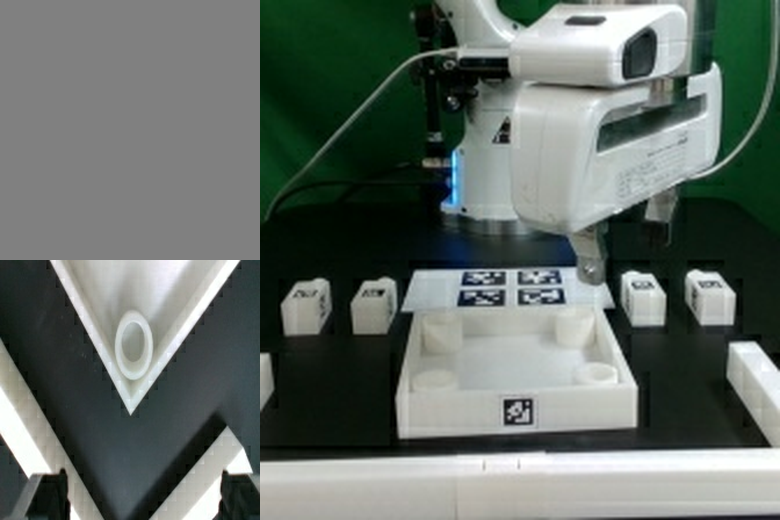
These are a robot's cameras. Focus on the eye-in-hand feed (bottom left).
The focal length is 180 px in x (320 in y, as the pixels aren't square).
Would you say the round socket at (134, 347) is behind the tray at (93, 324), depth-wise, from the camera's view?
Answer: Yes
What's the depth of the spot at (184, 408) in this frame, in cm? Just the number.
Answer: 19.6
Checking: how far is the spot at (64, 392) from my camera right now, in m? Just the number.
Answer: 0.187
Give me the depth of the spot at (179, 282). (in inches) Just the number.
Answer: 6.8
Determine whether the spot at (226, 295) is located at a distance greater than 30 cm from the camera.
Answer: No
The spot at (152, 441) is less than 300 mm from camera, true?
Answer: Yes
